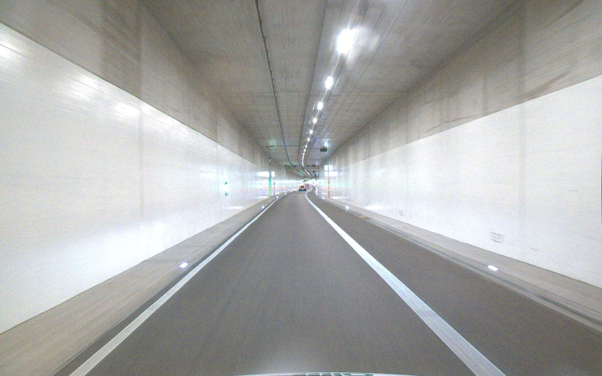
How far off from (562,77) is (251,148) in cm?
2879

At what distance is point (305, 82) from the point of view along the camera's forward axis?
18223 mm

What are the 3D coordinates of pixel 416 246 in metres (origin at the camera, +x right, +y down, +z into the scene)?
(2.79, 1.48, 12.78)

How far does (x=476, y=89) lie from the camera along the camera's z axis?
12.5 m

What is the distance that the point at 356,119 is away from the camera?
93.7 ft

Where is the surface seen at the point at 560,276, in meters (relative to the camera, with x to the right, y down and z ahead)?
(4.18, 1.43, 8.31)

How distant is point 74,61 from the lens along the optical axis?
22.3ft

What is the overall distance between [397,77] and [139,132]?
34.0 ft

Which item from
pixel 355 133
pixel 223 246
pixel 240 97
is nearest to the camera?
pixel 223 246

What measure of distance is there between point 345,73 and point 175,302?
11.1 meters

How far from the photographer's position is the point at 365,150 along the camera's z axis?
31.7m

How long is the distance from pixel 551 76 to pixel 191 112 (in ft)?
31.4

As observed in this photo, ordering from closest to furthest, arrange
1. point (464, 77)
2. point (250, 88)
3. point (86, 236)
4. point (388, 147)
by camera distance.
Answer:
point (86, 236) → point (464, 77) → point (250, 88) → point (388, 147)

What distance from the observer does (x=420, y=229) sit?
56.3ft

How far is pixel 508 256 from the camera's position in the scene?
10.3 meters

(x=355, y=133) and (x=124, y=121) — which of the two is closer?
(x=124, y=121)

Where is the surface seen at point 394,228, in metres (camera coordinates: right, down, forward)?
(3.15, 1.48, 18.01)

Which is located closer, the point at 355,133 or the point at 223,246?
the point at 223,246

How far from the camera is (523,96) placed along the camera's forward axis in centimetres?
1003

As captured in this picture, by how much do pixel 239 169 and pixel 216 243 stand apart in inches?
612

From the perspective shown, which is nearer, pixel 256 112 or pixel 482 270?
pixel 482 270

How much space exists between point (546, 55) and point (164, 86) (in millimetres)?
8008

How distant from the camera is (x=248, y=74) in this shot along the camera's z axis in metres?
16.7
